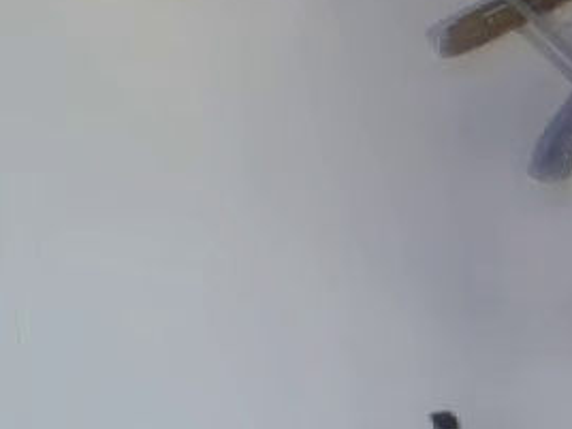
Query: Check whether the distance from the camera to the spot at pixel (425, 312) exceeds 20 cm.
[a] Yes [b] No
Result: [a]
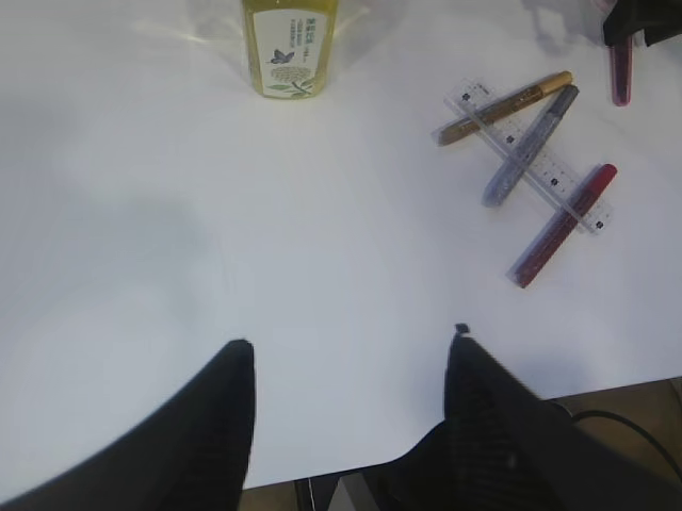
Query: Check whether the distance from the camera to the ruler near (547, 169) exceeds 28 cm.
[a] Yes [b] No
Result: [a]
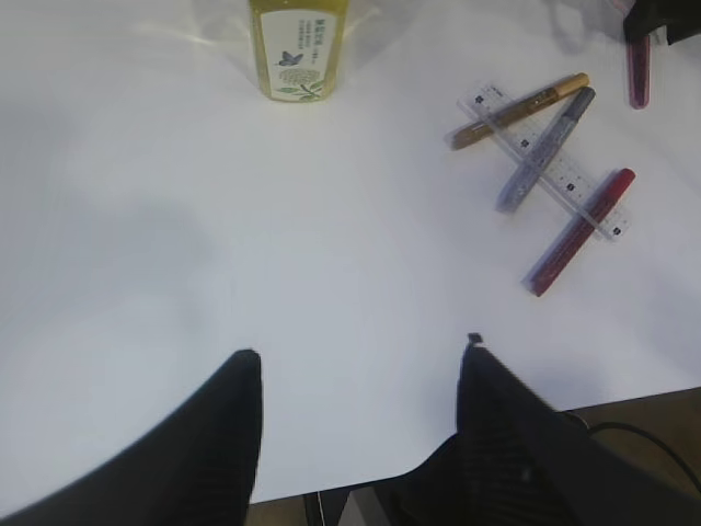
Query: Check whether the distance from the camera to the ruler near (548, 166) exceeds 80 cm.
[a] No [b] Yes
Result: [a]
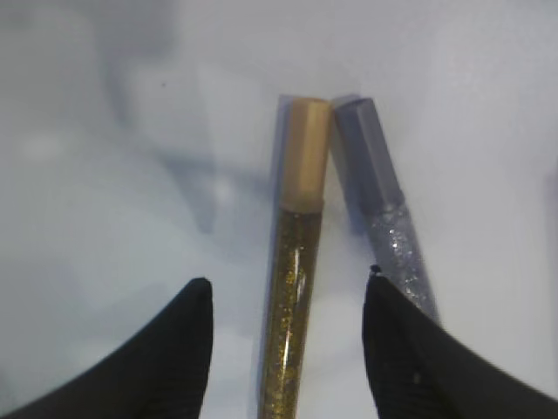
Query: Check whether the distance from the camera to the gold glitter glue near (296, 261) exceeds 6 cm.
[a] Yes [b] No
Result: [a]
